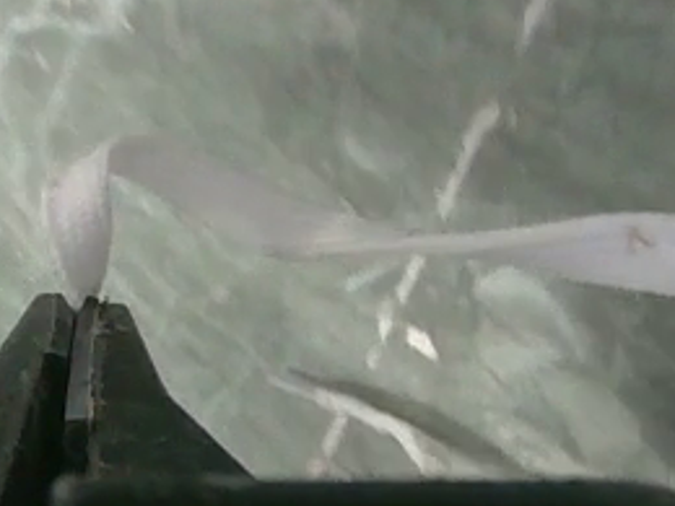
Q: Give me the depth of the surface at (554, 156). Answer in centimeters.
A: 20.4 cm
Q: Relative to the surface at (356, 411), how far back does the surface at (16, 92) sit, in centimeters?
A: 7.8 cm
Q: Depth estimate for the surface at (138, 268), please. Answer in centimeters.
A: 34.0 cm
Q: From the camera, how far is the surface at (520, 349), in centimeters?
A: 23.0 cm
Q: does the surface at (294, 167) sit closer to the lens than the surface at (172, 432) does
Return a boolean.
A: false
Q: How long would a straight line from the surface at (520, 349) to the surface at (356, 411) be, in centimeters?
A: 6.2 cm
